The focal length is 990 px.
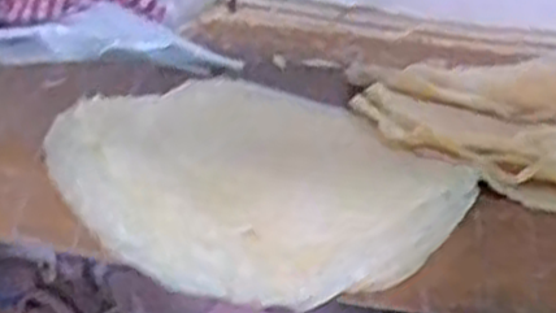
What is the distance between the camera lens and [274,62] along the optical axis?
1406 millimetres

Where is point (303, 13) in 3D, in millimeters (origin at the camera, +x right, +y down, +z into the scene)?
(42, -237, 1648)

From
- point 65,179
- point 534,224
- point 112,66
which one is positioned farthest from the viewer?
point 112,66

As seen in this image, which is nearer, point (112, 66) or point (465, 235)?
point (465, 235)

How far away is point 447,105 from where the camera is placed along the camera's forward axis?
1.15 m

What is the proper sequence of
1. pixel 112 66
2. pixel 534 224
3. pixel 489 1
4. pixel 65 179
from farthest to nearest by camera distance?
pixel 489 1 > pixel 112 66 > pixel 534 224 > pixel 65 179

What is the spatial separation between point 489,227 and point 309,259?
0.569 feet

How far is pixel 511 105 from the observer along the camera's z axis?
1.13 metres

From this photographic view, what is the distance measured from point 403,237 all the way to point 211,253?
16.7cm

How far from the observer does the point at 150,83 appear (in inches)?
47.54

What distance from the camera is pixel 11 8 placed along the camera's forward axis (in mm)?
1396

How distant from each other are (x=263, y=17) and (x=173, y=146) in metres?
0.73

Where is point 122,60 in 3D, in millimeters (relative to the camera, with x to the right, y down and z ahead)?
(-203, -126, 1290)

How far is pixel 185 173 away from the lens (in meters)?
0.88

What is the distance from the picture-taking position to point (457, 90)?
1189 mm

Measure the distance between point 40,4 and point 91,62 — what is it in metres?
0.18

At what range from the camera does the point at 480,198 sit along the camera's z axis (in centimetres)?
91.0

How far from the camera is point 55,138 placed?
2.874 ft

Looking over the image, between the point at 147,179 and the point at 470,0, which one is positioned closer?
the point at 147,179

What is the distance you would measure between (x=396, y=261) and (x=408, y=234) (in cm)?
2.8

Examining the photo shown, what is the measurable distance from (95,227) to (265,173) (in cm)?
20.0

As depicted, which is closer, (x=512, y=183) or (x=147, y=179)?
(x=147, y=179)

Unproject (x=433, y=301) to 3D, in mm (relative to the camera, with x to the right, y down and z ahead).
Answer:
(132, 124, 841)
